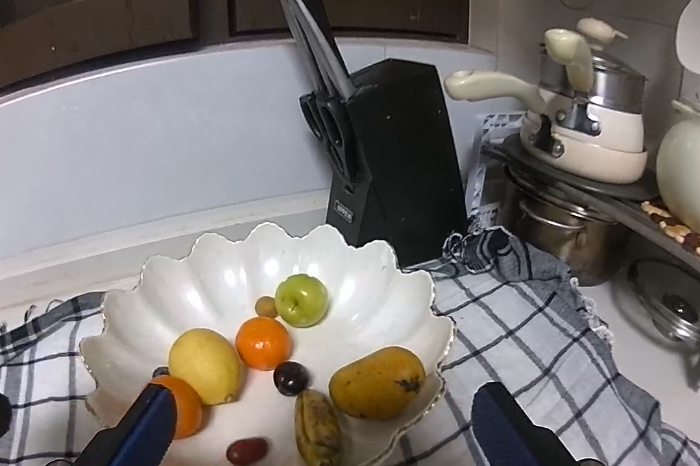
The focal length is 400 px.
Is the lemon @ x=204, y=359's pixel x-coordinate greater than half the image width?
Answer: no
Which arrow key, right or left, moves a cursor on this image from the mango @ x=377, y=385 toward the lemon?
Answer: left
